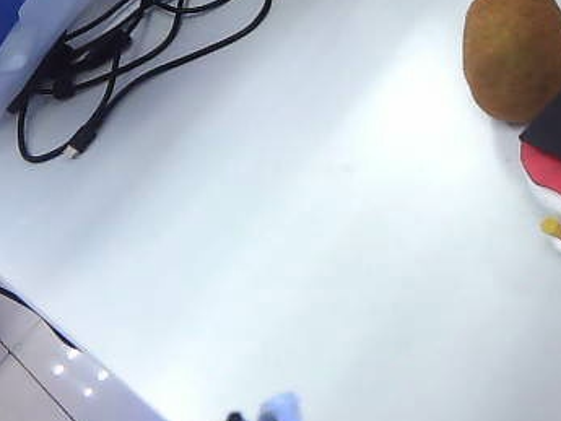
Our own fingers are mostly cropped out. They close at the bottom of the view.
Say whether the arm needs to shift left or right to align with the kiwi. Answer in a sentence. The side of the gripper that the kiwi is on is the right.
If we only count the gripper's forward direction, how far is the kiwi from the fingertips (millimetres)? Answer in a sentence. The approach depth from the fingertips to the kiwi is about 254 mm.
